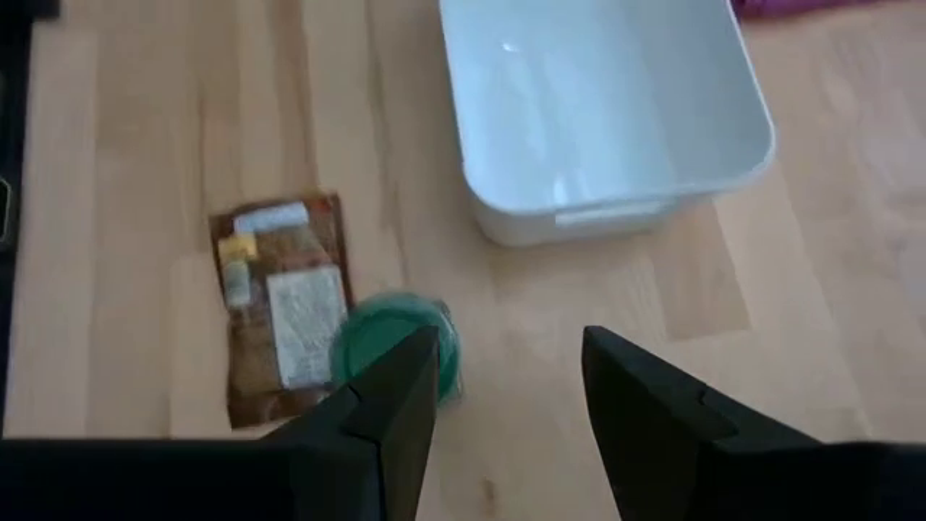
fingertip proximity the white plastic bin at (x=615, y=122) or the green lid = the green lid
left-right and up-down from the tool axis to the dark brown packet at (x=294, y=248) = left by 10.7 cm, down by 2.9 cm
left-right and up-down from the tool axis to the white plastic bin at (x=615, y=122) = right by 8.4 cm, up by 3.5 cm
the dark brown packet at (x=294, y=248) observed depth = 26.4 cm
